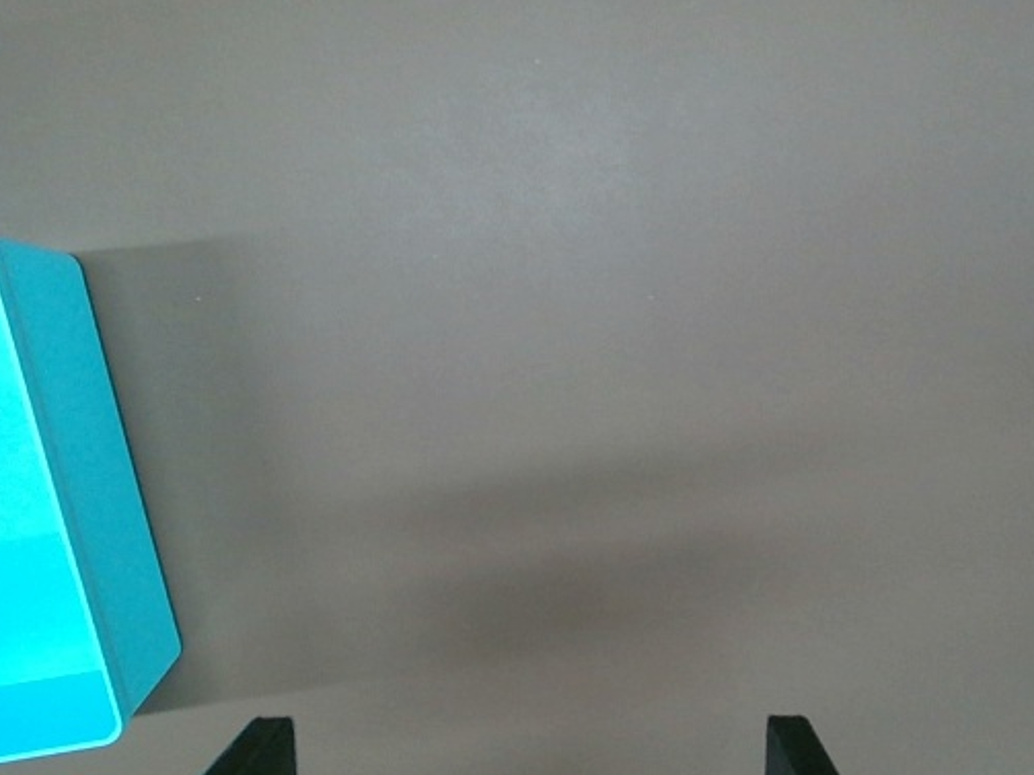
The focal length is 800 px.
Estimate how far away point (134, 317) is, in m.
0.547
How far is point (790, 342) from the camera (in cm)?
55.9
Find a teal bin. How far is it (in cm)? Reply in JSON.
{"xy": [50, 636], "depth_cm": 58.8}
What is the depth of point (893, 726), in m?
0.617
